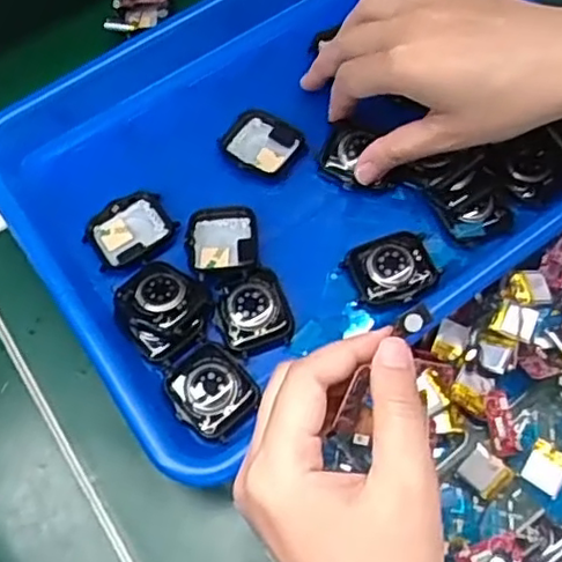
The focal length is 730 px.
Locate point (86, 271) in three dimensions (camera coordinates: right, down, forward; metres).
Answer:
(-0.105, -0.006, 0.395)

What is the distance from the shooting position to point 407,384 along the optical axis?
28.0cm

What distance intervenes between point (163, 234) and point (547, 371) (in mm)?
208

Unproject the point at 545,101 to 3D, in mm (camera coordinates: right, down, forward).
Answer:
(122, -83, 335)

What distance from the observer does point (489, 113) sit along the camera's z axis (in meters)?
0.345

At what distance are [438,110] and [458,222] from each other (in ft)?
0.205

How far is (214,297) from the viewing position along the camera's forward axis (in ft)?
1.248

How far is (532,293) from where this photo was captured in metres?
0.374

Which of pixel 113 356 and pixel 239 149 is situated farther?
pixel 239 149

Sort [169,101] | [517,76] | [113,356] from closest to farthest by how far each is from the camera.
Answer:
[517,76] < [113,356] < [169,101]

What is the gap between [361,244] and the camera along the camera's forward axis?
1.289 feet

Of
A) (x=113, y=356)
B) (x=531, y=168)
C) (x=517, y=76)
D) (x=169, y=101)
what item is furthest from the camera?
(x=169, y=101)

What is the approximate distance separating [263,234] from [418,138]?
0.097 meters

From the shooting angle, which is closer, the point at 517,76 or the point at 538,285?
the point at 517,76

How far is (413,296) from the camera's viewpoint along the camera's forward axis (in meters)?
0.375

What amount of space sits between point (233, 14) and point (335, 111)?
4.18 inches

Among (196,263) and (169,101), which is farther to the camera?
(169,101)

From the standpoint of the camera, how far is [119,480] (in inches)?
14.48

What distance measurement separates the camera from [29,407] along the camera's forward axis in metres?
0.386

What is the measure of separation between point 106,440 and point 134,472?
0.075ft

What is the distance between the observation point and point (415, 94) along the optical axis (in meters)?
0.355

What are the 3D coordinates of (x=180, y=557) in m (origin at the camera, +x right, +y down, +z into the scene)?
(-0.047, 0.130, 0.356)

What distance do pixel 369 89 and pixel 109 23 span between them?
0.205m
